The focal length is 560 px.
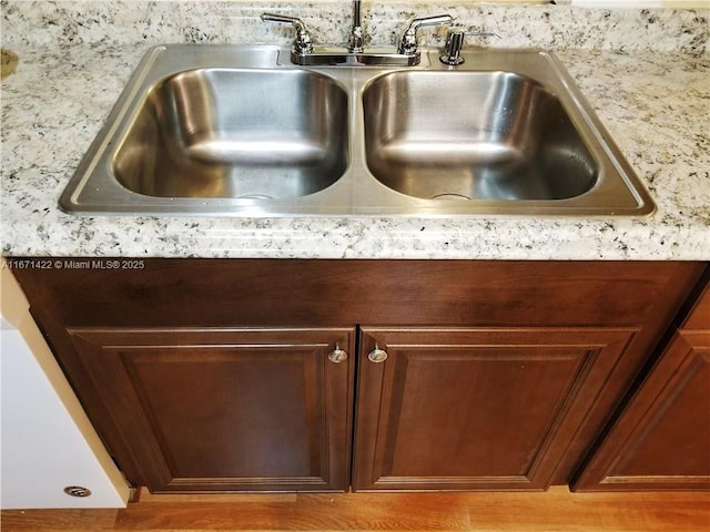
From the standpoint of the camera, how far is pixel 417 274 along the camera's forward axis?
0.77 m

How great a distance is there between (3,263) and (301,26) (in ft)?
2.17

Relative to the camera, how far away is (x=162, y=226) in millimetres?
709

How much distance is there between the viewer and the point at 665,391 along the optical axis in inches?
38.5

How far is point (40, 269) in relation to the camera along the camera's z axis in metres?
0.75

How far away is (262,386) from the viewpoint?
0.96 meters

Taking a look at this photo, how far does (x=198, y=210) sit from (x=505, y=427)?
0.70 m

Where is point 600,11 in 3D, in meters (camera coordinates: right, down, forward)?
(0.49, -0.50, 1.11)

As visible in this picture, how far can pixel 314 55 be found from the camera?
42.3 inches

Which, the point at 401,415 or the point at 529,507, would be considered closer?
the point at 401,415

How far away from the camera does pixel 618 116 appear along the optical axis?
3.08ft

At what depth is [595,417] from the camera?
1048 millimetres

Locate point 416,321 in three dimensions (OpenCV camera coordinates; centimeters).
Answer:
(9, 8, 84)

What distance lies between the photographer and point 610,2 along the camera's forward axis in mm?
1111

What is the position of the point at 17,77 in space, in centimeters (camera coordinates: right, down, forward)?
(-61, -34, 101)

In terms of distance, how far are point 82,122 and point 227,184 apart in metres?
0.28

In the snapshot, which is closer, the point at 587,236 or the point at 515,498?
the point at 587,236

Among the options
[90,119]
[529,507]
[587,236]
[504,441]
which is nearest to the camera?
[587,236]

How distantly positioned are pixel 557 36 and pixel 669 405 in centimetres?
75

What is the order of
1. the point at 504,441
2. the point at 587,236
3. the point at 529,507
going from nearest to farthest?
the point at 587,236, the point at 504,441, the point at 529,507

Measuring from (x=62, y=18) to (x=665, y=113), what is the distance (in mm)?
1130

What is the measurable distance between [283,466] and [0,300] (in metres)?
0.65

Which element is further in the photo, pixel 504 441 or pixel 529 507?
pixel 529 507
